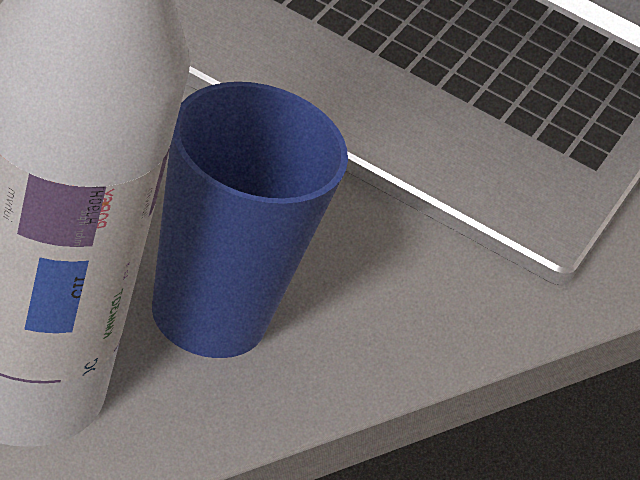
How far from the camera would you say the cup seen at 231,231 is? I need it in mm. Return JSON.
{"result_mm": 880}

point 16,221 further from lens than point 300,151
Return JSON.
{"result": false}

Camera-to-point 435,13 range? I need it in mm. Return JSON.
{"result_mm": 1154}

